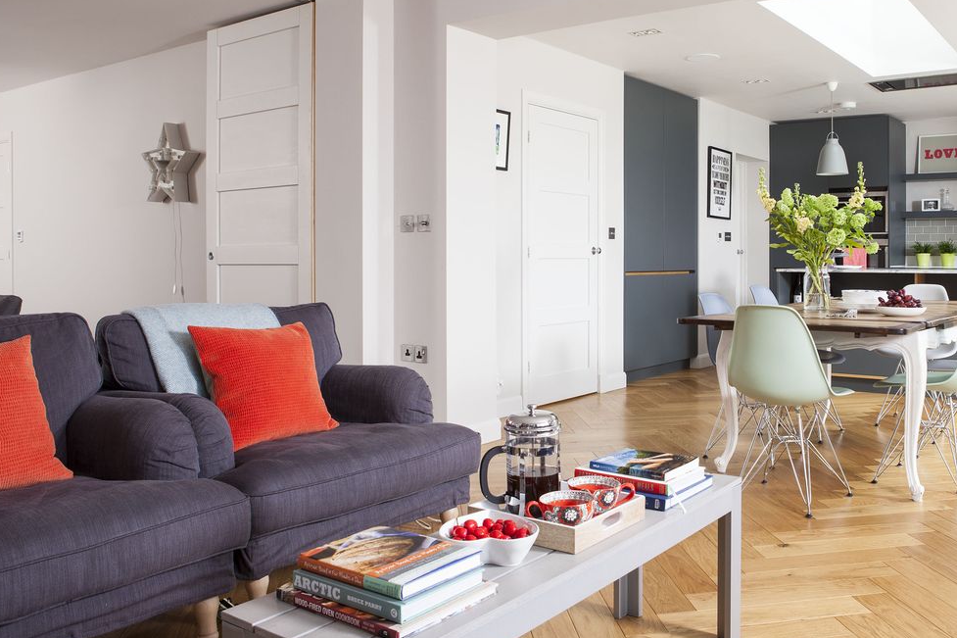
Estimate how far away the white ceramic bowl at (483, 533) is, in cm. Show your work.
Edge pixels: (442, 524), (531, 548)
Actual size ≈ 17.8 cm
Size in pixels = √((531 − 442)² + (548 − 524)²) = 92 px
Focal length ≈ 860 px
Distance = focal length × actual size / size in pixels = 860 × 17.8 / 92 = 166.4 cm
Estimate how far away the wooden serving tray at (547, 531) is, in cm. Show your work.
Edge pixels: (471, 508), (645, 501)
Actual size ≈ 35.8 cm
Size in pixels = √((645 − 471)² + (508 − 501)²) = 174 px
Distance = focal length × actual size / size in pixels = 860 × 35.8 / 174 = 176.9 cm
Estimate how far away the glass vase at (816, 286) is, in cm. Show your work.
Edge pixels: (825, 264), (824, 313)
Actual size ≈ 25.6 cm
Size in pixels = √((825 − 824)² + (313 − 264)²) = 49 px
Distance = focal length × actual size / size in pixels = 860 × 25.6 / 49 = 449.3 cm
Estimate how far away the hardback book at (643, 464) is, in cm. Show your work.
Edge pixels: (594, 458), (692, 470)
Actual size ≈ 24.7 cm
Size in pixels = √((692 − 594)² + (470 − 458)²) = 99 px
Distance = focal length × actual size / size in pixels = 860 × 24.7 / 99 = 214.6 cm
